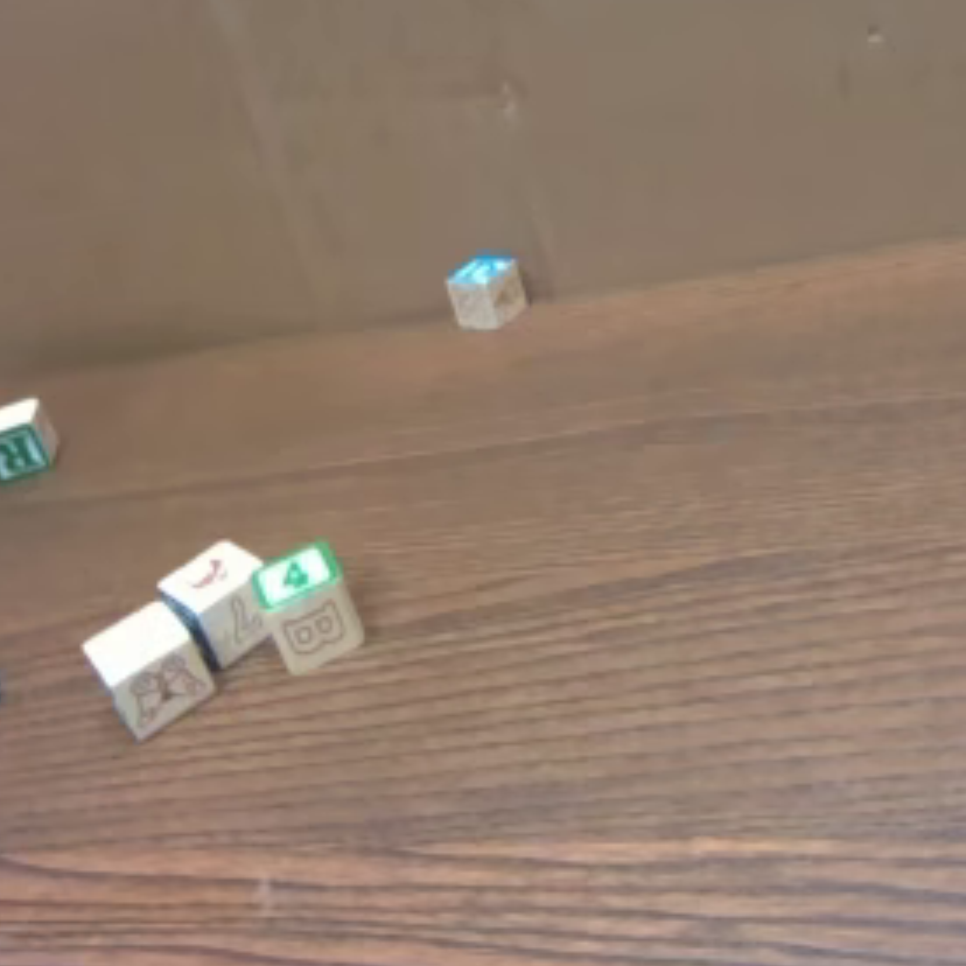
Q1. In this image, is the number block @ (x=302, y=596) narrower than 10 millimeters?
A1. No.

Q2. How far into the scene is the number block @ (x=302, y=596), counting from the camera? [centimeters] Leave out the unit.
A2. 39.5

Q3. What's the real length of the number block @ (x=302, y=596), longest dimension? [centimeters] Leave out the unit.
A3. 4.0

